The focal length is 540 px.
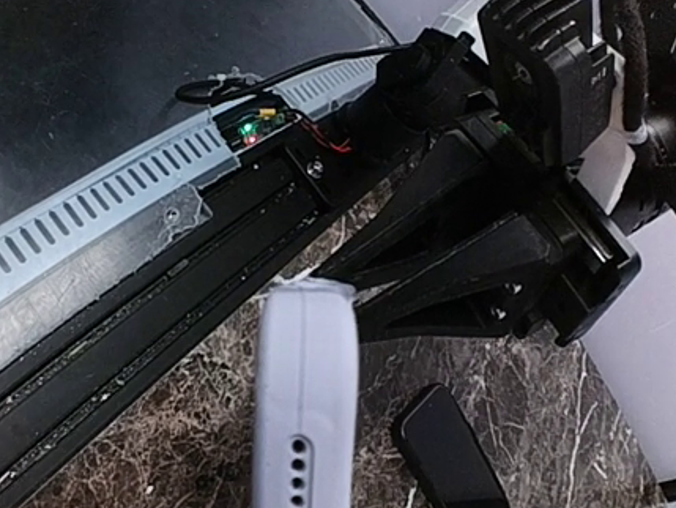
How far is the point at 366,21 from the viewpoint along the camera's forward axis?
62.9 centimetres

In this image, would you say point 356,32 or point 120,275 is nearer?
point 120,275

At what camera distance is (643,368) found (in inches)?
27.46

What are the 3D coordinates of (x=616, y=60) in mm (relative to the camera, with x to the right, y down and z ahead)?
(75, -51, 125)

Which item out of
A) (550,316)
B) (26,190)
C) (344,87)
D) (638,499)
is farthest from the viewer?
(638,499)

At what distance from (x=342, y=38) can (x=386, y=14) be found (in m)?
0.118

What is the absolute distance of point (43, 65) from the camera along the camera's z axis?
31.8 centimetres

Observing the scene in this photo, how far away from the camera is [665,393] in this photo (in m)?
0.699

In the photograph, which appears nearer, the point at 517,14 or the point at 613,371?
the point at 517,14

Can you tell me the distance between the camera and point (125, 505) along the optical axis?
25.3cm

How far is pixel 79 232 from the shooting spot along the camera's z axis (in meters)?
0.297

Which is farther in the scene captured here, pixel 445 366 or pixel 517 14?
pixel 445 366

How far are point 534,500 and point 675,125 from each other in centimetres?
41.0

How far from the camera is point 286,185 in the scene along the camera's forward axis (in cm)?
42.8

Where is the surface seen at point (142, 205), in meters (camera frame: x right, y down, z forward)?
(-0.126, -0.031, 0.332)

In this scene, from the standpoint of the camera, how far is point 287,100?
467 mm

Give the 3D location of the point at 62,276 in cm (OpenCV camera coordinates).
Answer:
(-15.6, 1.2, 27.8)

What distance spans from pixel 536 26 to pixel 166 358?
10.47 inches

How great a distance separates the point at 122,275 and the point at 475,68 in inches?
11.66

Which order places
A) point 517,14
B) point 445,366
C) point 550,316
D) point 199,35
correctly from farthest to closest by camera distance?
point 445,366 → point 199,35 → point 550,316 → point 517,14

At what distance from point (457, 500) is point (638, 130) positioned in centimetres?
34.6

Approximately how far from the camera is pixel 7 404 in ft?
0.774

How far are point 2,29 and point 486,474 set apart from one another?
520 mm
